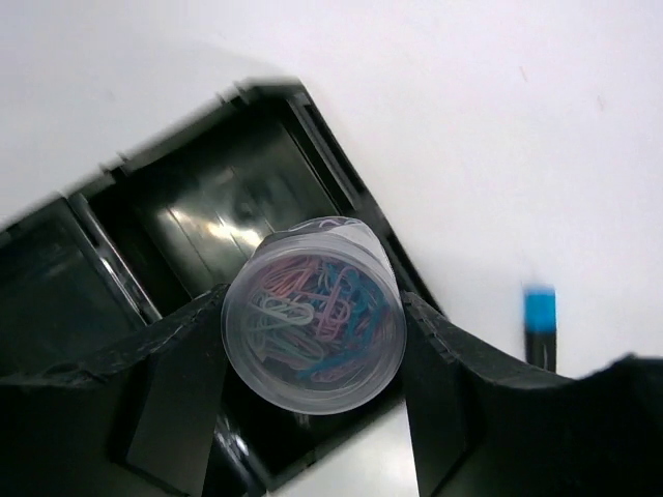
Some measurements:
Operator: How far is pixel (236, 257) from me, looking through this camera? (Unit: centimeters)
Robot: 34.2 cm
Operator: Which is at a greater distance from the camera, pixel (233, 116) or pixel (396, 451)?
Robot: Pixel (396, 451)
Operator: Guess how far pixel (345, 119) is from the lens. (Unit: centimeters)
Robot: 35.2 cm
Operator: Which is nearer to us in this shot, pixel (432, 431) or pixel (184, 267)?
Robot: Pixel (432, 431)
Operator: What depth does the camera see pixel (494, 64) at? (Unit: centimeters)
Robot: 36.6 cm
